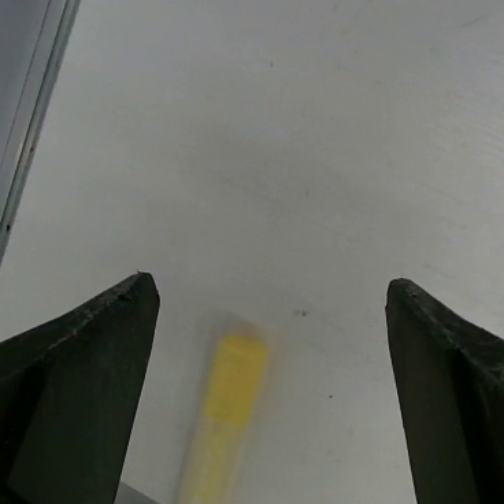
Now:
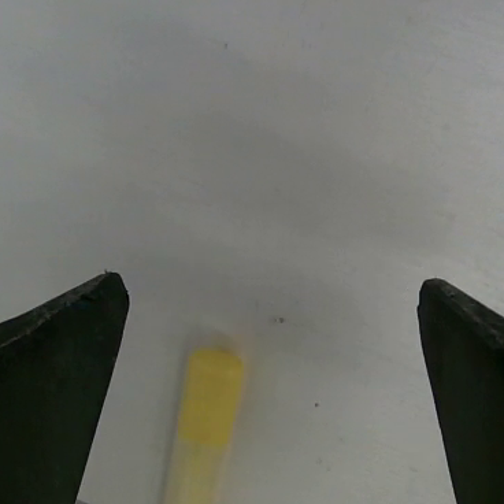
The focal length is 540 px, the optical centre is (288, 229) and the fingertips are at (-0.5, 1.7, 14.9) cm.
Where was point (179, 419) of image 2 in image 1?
[204, 397]
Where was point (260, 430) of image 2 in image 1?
[277, 417]
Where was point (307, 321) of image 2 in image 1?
[327, 316]
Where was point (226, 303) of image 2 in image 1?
[255, 295]
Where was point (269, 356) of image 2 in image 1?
[290, 346]
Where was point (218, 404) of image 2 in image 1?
[240, 384]
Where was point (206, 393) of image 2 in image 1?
[230, 373]
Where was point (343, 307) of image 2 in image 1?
[360, 305]
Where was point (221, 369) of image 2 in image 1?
[246, 352]
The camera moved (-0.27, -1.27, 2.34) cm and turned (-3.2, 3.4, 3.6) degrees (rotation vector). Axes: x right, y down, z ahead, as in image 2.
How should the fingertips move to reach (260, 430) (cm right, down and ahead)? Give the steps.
Same point in image 1: (277, 417)
Lens distortion: small
Corrected for the turn = (277, 417) rotated by (3.2, -3.4, -3.6) degrees = (256, 386)
Disparity in y = 386 - 430 = -44 px
Pixels from centre = 386 - 229 = 157 px
Depth = (focal length * move down - pixels from centre * move ahead) / disparity = (540 * (-1.27) - 157 * 2.34) / (-44) = (-685.8 - 367.38) / (-44) = -1053.18 / (-44) = 23.9 cm
Right of the camera = (x - centre x) * depth / focal length = (260 - 288) * 23.9 / 540 = -1.2 cm
Down from the camera = (y - centre y) * depth / focal length = (430 - 229) * 23.9 / 540 = 8.9 cm
Offset = (right, down, depth) - fingertips = (-1.2, 8.9, 23.9) - (-0.5, 1.7, 14.9) = (-0.7, 7.2, 9.0) cm
Would the fingertips close on that exact spot? no
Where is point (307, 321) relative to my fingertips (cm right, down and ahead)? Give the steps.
Same point in image 1: (327, 316)
Lens distortion: small
Corrected for the turn = (327, 316) rotated by (3.2, -3.4, -3.6) degrees = (299, 284)
Disparity in y = 284 - 321 = -37 px
Pixels from centre = 284 - 229 = 55 px
Depth = (focal length * move down - pixels from centre * move ahead) / disparity = (540 * (-1.27) - 55 * 2.34) / (-37) = (-685.8 - 128.7) / (-37) = -814.5 / (-37) = 22.0 cm
Right of the camera = (x - centre x) * depth / focal length = (307 - 288) * 22.0 / 540 = 0.8 cm
Down from the camera = (y - centre y) * depth / focal length = (321 - 229) * 22.0 / 540 = 3.7 cm
Offset = (right, down, depth) - fingertips = (0.8, 3.7, 22.0) - (-0.5, 1.7, 14.9) = (1.3, 2.0, 7.1) cm
Would the fingertips close on that exact spot? no
